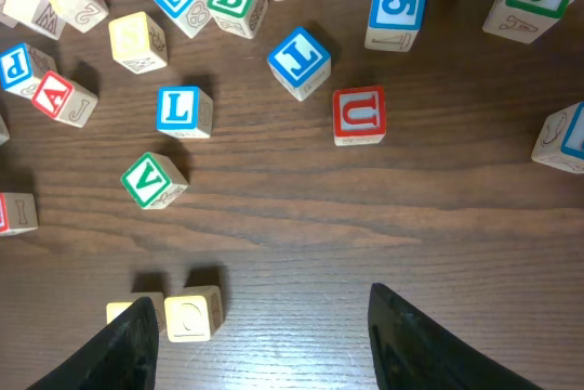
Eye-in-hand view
Question: Find the depth of the red-lettered cube at <358, 102>. [millimetres]
Answer: About 213 mm.

Question: Tell me how far into the scene the plain-looking yellow block at <193, 308> sits, measured from the camera. [millimetres]
Answer: About 231 mm.

Question: Relative to the hand, does the red-lettered cube at <358, 102> fall on the left or right?
Answer: Right.

Question: For alignment with the plain-looking yellow block at <193, 308>, would you move the gripper left or right?
Answer: Left.

Question: Up or down from the gripper's aim in the wrist cam: how far to the red-lettered cube at <358, 102> (millimetres)?
Answer: 33 mm up.

